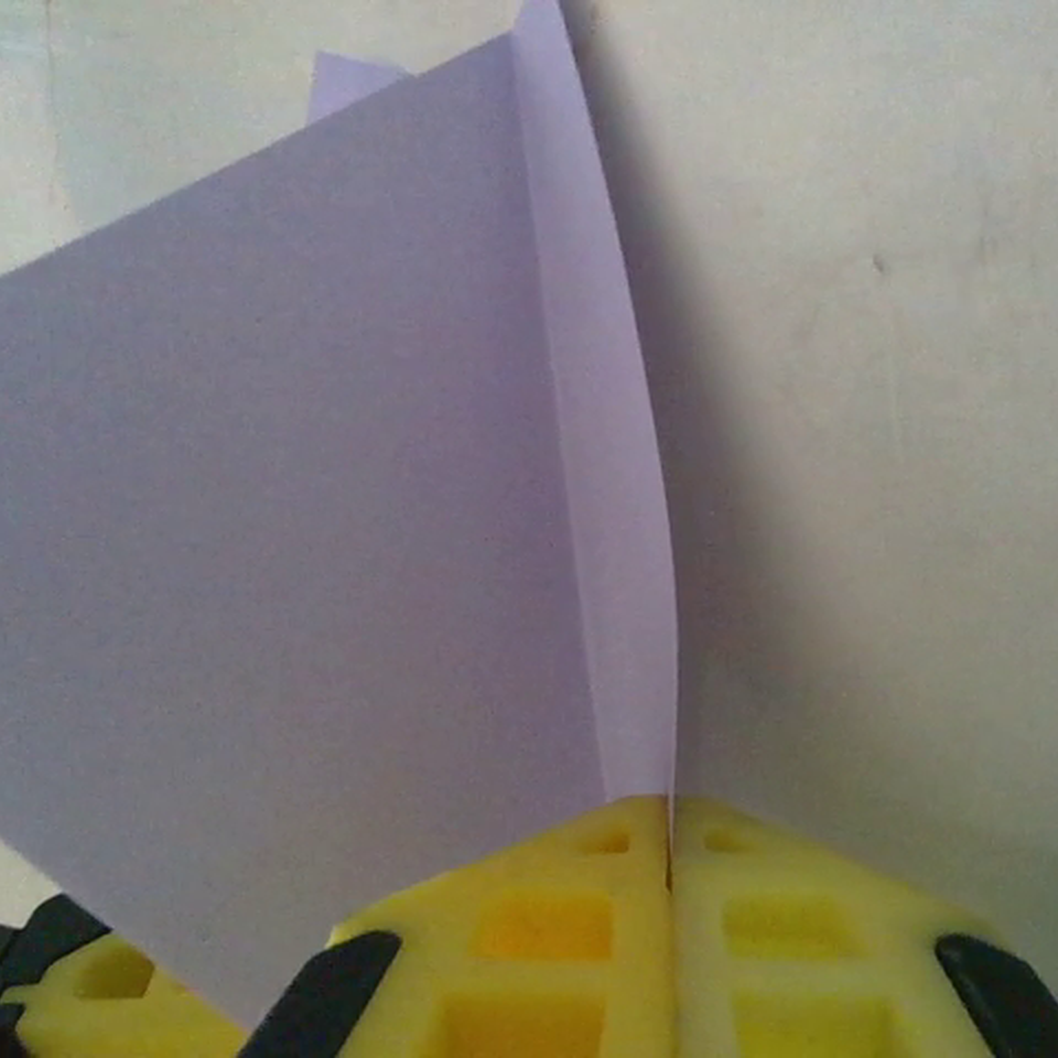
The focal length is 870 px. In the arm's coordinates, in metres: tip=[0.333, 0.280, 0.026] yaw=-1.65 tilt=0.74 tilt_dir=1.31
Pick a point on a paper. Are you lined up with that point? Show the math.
Paper: pixel (316, 563)
Going straight down, the gripper lands at: (742, 784)
Error right in the picture ≈ -0.038 m
Error up in the picture ≈ 0.027 m
Picture right, in the arm's axes = (cos(yaw), sin(yaw)) = (cos(-1.65), sin(-1.65)) = (-0.079, -0.997)
Picture up, in the arm's axes = (-sin(yaw), cos(yaw)) = (0.997, -0.079)
Move = error right · picture right + error up · picture up = -0.038 · (-0.079, -0.997) + 0.027 · (0.997, -0.079) = (0.030, 0.036) m
Target = tip + move = (0.333, 0.280) + (0.030, 0.036) = (0.363, 0.316) m
Length of the move = √(0.030² + 0.036²) = 0.047 m
Lined up (within 0.02 m)? 0.047 ≥ 0.02, so no
